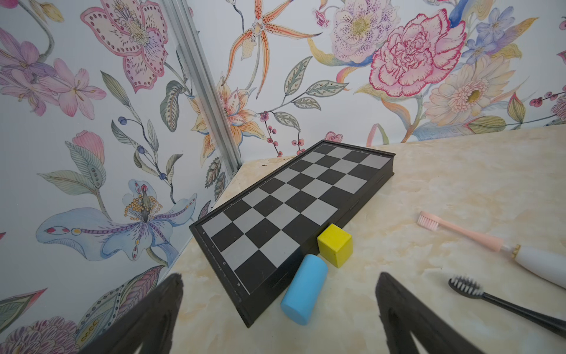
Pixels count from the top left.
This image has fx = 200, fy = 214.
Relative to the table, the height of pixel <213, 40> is 27 centimeters.
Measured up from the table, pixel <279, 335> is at 0 centimeters.
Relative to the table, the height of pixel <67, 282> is 6 centimeters.
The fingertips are 13 centimeters off the table.
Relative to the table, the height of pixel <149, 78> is 23 centimeters.
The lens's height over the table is 22 centimeters.
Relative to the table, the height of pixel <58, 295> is 5 centimeters.
